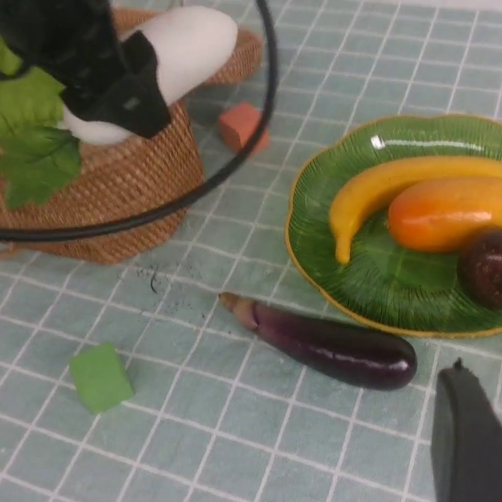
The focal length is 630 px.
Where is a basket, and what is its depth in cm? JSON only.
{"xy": [141, 171], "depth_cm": 54.0}
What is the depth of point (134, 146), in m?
0.519
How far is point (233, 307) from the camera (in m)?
0.518
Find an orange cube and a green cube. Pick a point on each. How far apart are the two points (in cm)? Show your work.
Orange cube: at (238, 120), depth ≈ 65.6 cm
Green cube: at (101, 382), depth ≈ 48.7 cm
Offset across the image ≈ 25.7 cm
Depth offset = 65.6 - 48.7 = 16.9 cm
Total distance = √(offset across the image² + depth offset²) = √(25.7² + 16.9²) = 30.8 cm
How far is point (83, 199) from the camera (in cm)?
52.8
